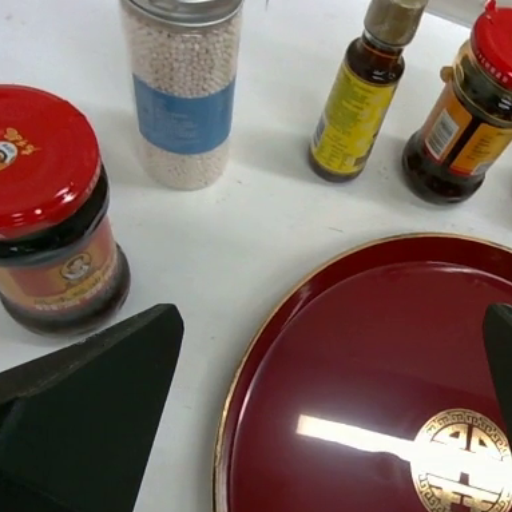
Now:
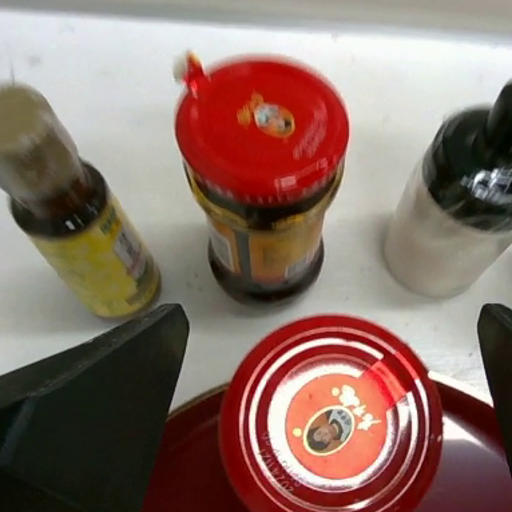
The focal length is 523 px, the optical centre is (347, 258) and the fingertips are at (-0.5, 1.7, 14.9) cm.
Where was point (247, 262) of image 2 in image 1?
[458, 150]
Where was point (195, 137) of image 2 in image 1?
[488, 37]
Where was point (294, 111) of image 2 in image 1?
out of view
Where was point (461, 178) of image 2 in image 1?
out of view
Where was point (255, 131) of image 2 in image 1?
out of view
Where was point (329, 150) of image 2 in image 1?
out of view
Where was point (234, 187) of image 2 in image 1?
[508, 75]
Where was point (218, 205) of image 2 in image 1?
[475, 91]
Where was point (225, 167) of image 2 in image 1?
[503, 60]
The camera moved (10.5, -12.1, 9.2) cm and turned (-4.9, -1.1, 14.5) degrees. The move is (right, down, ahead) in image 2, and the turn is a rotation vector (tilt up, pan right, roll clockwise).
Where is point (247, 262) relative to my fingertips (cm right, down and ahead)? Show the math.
Match in image 1: (458, 150)
Lens distortion: small
Without the rotation = (458, 150) rotated by (4.9, 1.1, -14.5) degrees = (434, 76)
Parallax in x = 434 - 247 = 187 px
Pixels from centre = 434 - 347 = 87 px
Depth = (focal length · move right - pixels from centre · move ahead) / parallax = (523 · 10.5 - 87 · 9.2) / 187 = (5491.5 - 800.4) / 187 = 4691.1 / 187 = 25.1 cm
Right of the camera = (x - centre x) · depth / focal length = (247 - 347) · 25.1 / 523 = -4.8 cm
Down from the camera = (y - centre y) · depth / focal length = (262 - 258) · 25.1 / 523 = 0.2 cm
Offset = (right, down, depth) - fingertips = (-4.8, 0.2, 25.1) - (-0.5, 1.7, 14.9) = (-4.3, -1.5, 10.2) cm
Is that point where the fingertips would close? no
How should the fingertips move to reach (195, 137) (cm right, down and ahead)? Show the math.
Match in image 1: (488, 37)
Lens distortion: small
Without the rotation = (488, 37) rotated by (4.9, 1.1, -14.5) degrees = (437, -50)
Parallax in x = 437 - 195 = 242 px
Pixels from centre = 437 - 347 = 90 px
Depth = (focal length · move right - pixels from centre · move ahead) / parallax = (523 · 10.5 - 90 · 9.2) / 242 = (5491.5 - 828) / 242 = 4663.5 / 242 = 19.3 cm
Right of the camera = (x - centre x) · depth / focal length = (195 - 347) · 19.3 / 523 = -5.6 cm
Down from the camera = (y - centre y) · depth / focal length = (137 - 258) · 19.3 / 523 = -4.5 cm
Offset = (right, down, depth) - fingertips = (-5.6, -4.5, 19.3) - (-0.5, 1.7, 14.9) = (-5.1, -6.2, 4.4) cm
Is that point where the fingertips would close? no
